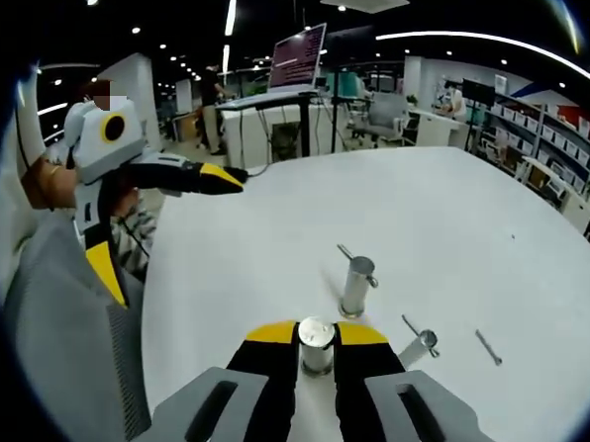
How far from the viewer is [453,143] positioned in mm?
2756

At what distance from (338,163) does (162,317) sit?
0.48 meters

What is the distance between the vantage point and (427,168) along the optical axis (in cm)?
49.1

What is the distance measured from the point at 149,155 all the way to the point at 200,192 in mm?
76

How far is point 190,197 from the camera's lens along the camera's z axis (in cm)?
40.1

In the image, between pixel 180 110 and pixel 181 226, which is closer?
pixel 181 226

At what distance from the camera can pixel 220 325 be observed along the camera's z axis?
17.5 centimetres

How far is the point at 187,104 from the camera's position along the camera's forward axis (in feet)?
13.76

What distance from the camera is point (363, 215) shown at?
31.4 centimetres

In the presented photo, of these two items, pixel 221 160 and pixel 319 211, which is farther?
pixel 221 160

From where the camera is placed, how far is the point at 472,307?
0.517 ft

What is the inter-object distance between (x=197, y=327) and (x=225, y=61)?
5.96m

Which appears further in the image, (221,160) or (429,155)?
(221,160)

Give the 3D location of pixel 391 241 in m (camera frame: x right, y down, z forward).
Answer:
(0.129, 0.027, 0.260)

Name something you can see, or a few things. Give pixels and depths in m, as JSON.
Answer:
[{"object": "held pin", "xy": [316, 346], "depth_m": 0.097}]

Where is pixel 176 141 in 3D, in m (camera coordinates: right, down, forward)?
(-3.233, -2.161, 4.763)

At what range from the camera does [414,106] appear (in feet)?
10.96

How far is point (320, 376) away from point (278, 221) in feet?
0.73
